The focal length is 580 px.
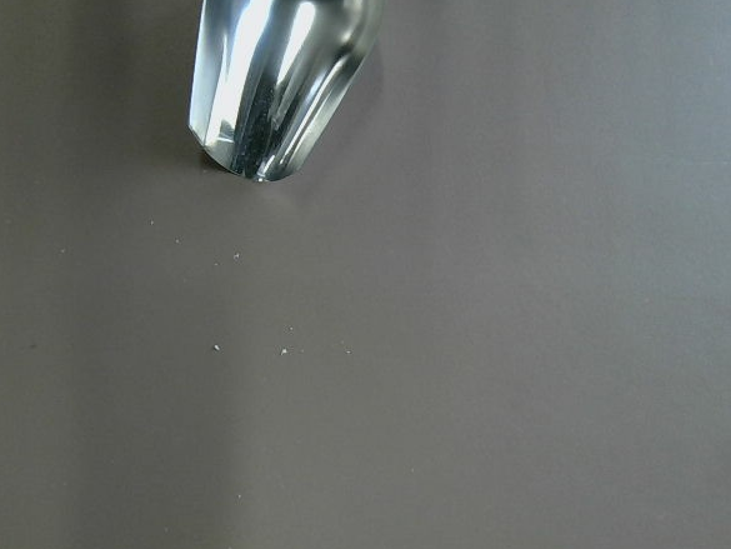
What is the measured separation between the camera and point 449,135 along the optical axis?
352 millimetres

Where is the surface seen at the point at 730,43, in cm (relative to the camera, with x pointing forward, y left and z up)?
(36.3, -22.9, 14.5)

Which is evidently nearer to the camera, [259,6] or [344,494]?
[259,6]

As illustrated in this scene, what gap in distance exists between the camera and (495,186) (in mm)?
352

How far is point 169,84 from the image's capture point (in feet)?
1.129

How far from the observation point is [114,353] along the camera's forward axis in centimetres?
33.8

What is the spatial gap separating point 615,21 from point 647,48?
0.026m

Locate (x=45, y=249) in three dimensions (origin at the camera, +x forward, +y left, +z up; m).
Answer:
(0.337, 0.189, 0.015)

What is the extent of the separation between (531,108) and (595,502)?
0.242 metres

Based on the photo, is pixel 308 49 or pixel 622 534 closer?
pixel 308 49

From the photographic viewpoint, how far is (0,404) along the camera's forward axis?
0.334 meters

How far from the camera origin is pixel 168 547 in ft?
1.108

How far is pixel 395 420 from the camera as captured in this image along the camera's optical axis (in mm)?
347

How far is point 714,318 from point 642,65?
16.2 centimetres

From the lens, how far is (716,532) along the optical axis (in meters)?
0.356

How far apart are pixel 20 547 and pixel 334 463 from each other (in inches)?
7.39

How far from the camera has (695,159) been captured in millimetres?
360

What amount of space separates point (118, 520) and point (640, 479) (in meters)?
0.311

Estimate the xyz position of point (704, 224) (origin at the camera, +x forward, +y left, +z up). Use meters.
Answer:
(0.359, -0.209, 0.031)

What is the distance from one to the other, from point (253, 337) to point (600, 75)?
0.873 ft
